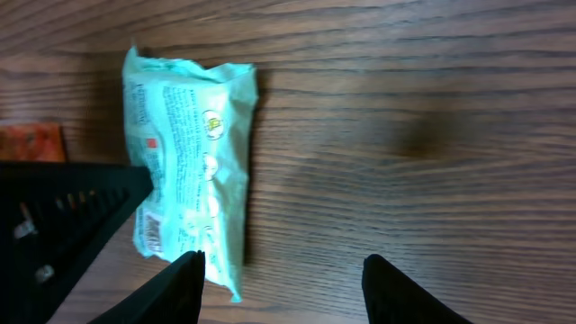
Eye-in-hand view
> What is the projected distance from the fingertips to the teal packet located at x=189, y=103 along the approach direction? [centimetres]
5.5
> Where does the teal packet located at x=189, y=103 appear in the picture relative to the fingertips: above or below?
above
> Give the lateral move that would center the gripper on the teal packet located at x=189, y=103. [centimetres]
left: 4.3
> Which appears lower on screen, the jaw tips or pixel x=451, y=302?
pixel x=451, y=302
